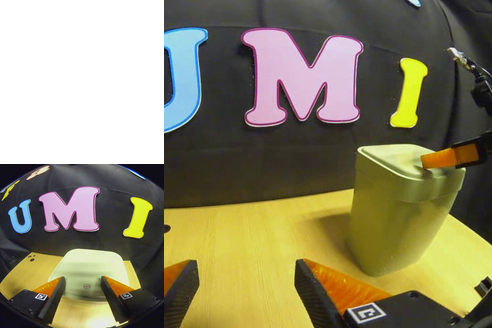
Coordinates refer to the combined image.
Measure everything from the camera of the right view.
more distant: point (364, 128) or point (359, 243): point (364, 128)
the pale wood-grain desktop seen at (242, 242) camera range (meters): 0.491
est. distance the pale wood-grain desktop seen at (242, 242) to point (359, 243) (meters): 0.304
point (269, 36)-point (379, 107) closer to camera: point (269, 36)
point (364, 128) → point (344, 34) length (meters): 0.342
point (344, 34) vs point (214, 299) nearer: point (214, 299)
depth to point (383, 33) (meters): 0.585
